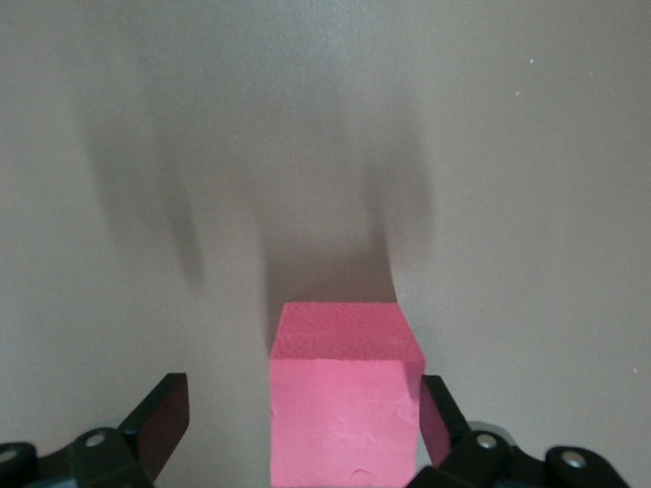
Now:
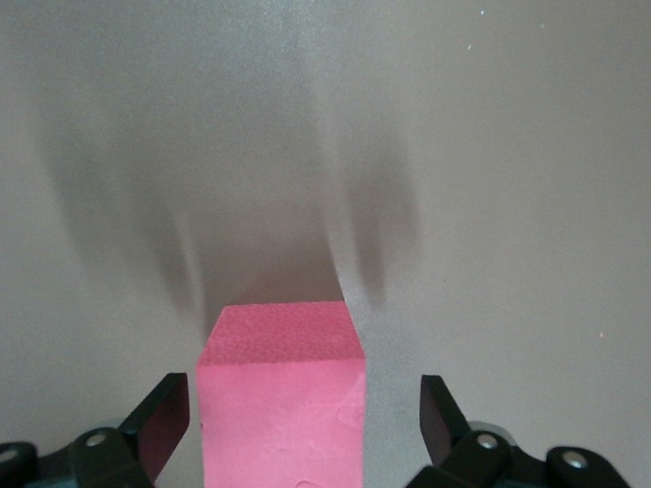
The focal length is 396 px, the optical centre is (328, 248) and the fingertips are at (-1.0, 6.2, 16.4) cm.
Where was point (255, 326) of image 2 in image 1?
[318, 324]
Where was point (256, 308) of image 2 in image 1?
[316, 306]
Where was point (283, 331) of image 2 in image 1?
[345, 330]
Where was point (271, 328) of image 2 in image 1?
[333, 327]
